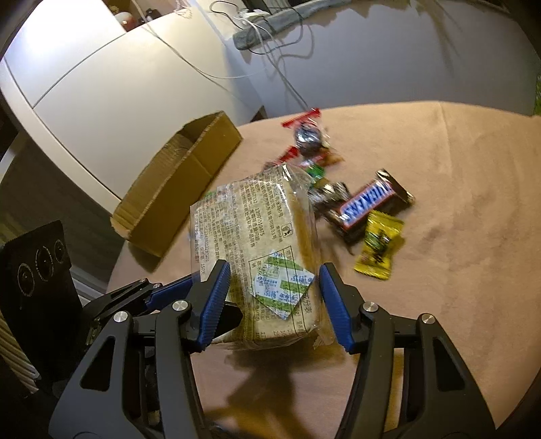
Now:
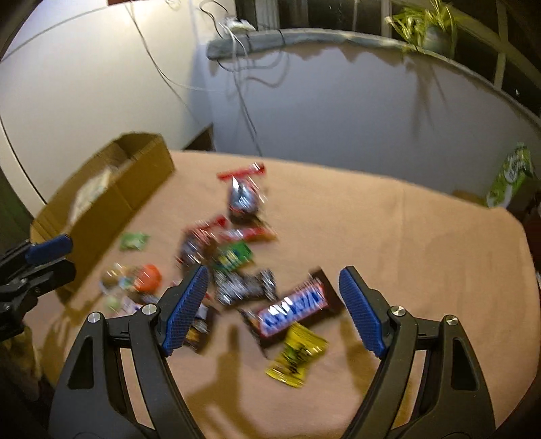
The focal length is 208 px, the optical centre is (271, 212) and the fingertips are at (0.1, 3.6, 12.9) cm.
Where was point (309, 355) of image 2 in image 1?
[390, 240]
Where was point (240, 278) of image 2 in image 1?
[319, 190]
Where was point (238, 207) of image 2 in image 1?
[305, 140]
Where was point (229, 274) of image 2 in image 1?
[309, 189]
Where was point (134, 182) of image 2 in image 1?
[208, 152]
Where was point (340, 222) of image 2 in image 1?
[393, 138]
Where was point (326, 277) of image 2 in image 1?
[390, 175]
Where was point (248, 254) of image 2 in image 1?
[321, 173]
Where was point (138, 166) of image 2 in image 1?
[209, 136]
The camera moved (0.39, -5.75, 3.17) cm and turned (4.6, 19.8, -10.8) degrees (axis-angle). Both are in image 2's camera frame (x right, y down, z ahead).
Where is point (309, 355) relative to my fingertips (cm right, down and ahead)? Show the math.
Match in image 1: (390, 240)
Lens distortion: too large to triangulate
Depth by eye ≈ 11.7 cm
Right of the camera ≈ 2.7 cm
Down from the camera ≈ 9.9 cm
From the fingertips = (right, down, depth) - fingertips = (2.7, 9.9, 11.7) - (0.1, 3.6, 12.9) = (2.6, 6.3, -1.2) cm
Between the fingers? no
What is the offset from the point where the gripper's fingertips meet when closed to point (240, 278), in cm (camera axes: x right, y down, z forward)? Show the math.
Match in image 1: (319, 190)
Lens distortion: small
With the camera's turn undone = (319, 190) rotated by (-4.6, -19.8, 10.8) degrees = (248, 210)
Parallax in y = 210 - 278 = -68 px
Pixels from centre = 210 - 212 = -2 px
Depth = (focal length × move down - pixels from centre × move ahead) / parallax = (208 × (-5.75) - (-2) × 3.17) / (-68) = (-1196 - (-6.34)) / (-68) = -1189.66 / (-68) = 17.5 cm
Right of the camera ≈ -2.7 cm
Down from the camera ≈ 5.8 cm
From the fingertips = (right, down, depth) - fingertips = (-2.7, 5.8, 17.5) - (0.1, 3.6, 12.9) = (-2.8, 2.2, 4.6) cm
Between the fingers? no
